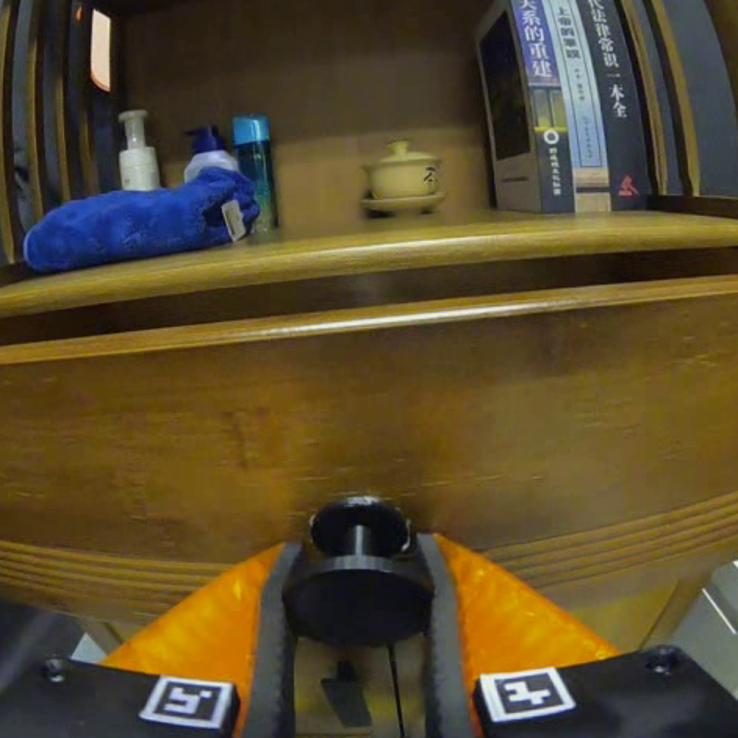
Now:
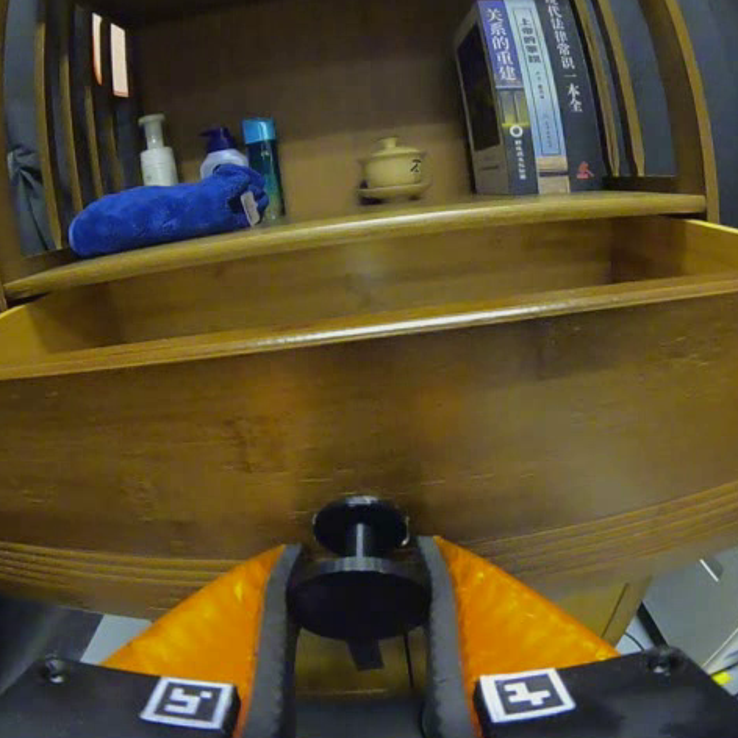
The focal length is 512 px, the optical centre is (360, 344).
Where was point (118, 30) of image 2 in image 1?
[101, 17]
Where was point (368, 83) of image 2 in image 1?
[378, 80]
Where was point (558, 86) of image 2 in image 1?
[600, 87]
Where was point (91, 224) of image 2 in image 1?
[46, 236]
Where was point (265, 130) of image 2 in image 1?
[257, 129]
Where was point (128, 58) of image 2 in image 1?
[112, 49]
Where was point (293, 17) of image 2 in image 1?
[296, 6]
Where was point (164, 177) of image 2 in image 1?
[145, 181]
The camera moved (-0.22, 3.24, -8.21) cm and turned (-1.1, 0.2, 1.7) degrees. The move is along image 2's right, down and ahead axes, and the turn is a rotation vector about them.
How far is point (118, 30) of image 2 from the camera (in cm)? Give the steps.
Match in image 1: (101, 17)
Lens distortion: too large to triangulate
Depth by eye ≈ 55.2 cm
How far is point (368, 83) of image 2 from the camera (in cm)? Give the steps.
Match in image 1: (378, 80)
Lens distortion: too large to triangulate
Depth by eye ≈ 63.0 cm
